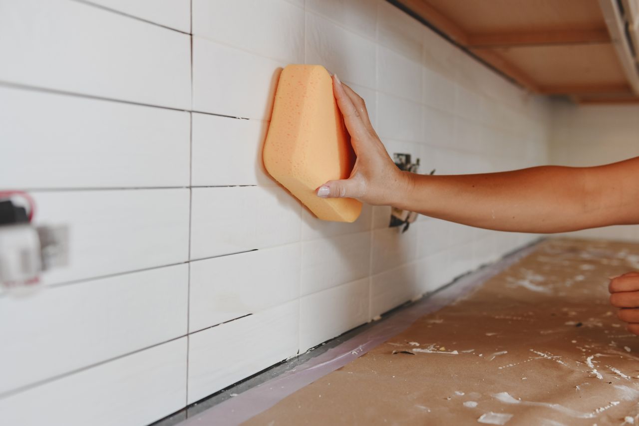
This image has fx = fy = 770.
Question: Which is closer to where the photo was taken from, point x=49, y=362 or the damp sponge @ x=310, y=141?
Answer: Point x=49, y=362

Question: Let me know the depth of point x=46, y=215. Roughly is fine. Write numbers in words.
Answer: Sixty-five centimetres

Question: If I'm looking through this camera, how far away is point x=94, y=275? Roughly is fine. Write numbers in words.
Answer: Sixty-nine centimetres

Question: Point x=144, y=233 is how far from the camera? Roughly is fine. Write numbers in words.
Answer: Seventy-three centimetres

